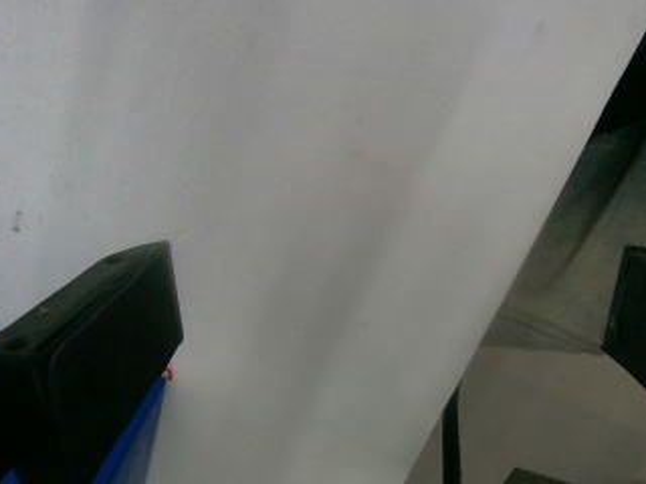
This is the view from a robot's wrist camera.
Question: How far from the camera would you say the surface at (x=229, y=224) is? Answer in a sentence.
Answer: Measured from the camera, the surface at (x=229, y=224) is 19.5 centimeters away.

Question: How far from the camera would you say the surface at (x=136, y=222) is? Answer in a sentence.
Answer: Measured from the camera, the surface at (x=136, y=222) is 19.6 centimeters away.

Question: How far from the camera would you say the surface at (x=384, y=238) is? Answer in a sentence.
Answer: Measured from the camera, the surface at (x=384, y=238) is 19.6 centimeters away.

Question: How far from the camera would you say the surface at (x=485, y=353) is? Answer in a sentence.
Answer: Measured from the camera, the surface at (x=485, y=353) is 98.4 centimeters away.

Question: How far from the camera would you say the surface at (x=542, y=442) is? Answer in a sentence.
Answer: Measured from the camera, the surface at (x=542, y=442) is 107.3 centimeters away.

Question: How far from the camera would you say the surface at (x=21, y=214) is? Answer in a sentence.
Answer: Measured from the camera, the surface at (x=21, y=214) is 19.6 centimeters away.

